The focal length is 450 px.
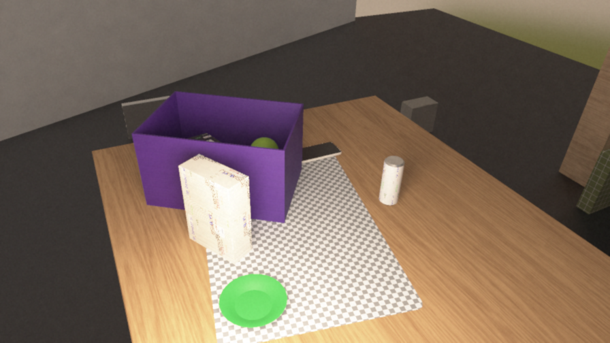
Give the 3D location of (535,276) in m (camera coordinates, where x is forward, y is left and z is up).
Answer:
(1.047, -0.532, -0.243)

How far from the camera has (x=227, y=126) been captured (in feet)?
4.427

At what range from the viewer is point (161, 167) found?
1.147 meters

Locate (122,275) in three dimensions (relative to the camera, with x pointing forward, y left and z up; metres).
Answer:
(1.016, 0.409, -0.233)

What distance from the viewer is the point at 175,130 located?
1.341 m

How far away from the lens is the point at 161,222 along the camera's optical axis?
3.832 ft

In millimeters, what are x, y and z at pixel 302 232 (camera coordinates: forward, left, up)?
(1152, 6, -155)

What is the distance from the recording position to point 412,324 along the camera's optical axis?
928 mm

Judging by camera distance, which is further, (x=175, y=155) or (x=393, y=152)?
(x=393, y=152)

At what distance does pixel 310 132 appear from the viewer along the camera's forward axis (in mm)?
1589

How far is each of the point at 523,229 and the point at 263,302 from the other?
71.0 centimetres

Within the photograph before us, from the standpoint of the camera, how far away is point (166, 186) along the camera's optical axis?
117.8 centimetres

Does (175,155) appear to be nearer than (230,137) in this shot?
Yes

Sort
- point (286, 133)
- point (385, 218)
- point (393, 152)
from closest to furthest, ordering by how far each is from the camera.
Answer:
point (385, 218) < point (286, 133) < point (393, 152)

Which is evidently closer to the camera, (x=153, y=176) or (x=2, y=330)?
(x=153, y=176)

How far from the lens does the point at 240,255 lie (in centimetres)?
106.0

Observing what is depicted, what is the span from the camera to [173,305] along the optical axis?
950 mm

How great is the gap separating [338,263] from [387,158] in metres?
0.318

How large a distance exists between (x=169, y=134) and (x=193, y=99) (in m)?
0.122

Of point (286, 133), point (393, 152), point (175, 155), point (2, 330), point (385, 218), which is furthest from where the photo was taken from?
point (2, 330)

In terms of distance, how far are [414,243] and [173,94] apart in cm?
78.2

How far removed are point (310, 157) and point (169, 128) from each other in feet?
1.420

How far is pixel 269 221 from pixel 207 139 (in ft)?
0.924
